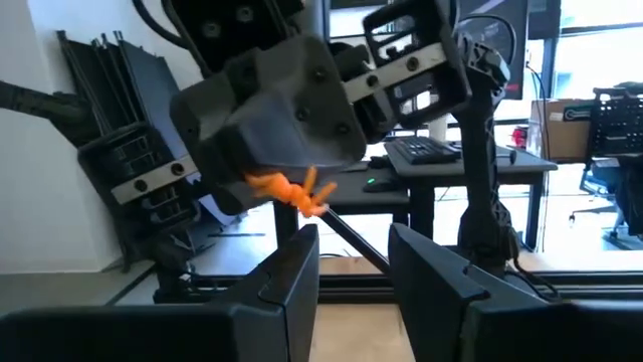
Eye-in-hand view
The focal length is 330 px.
> What's the depth of the orange spider in this frame? In mm, please. Leave out the unit.
91
> Left or right: where is the orange spider relative to the jaws?
left
